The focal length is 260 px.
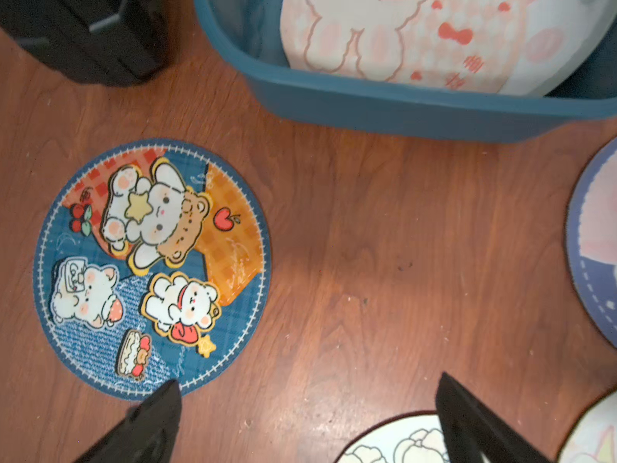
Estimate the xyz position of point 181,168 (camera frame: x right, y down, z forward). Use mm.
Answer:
(-100, -46, 204)

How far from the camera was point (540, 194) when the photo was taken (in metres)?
0.194

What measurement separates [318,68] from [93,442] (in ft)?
1.026

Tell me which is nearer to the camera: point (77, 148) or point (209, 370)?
point (209, 370)

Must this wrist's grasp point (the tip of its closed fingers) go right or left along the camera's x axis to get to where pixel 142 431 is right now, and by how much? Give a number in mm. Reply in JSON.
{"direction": "left", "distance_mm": 47}

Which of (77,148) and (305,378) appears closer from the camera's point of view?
(305,378)

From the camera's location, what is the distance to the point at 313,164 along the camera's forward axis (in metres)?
0.204

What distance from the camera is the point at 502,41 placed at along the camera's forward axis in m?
0.190

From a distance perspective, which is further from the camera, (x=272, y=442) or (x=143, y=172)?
(x=143, y=172)

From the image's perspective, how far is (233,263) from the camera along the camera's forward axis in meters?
0.197

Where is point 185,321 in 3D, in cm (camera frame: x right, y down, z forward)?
(-9.3, 6.4, 19.5)

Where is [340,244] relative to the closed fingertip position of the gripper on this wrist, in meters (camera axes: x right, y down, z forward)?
(0.023, -0.043, 0.103)

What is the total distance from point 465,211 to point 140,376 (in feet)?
0.886

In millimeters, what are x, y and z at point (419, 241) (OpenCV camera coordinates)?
(84, 7, 195)

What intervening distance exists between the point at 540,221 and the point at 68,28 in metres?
0.323

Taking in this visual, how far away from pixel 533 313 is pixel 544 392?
5.2 cm

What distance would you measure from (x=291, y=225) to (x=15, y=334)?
228 millimetres

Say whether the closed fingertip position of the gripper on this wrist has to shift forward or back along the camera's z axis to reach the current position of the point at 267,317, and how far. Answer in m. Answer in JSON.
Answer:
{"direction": "forward", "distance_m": 0.100}

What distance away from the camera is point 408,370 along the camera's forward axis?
0.610ft

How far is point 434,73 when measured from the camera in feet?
0.635

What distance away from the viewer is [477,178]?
19.8cm

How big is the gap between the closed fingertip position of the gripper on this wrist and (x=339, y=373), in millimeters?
106

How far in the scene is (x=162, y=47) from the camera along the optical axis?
19.6cm

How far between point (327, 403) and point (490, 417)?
0.460ft

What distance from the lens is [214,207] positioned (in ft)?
0.661
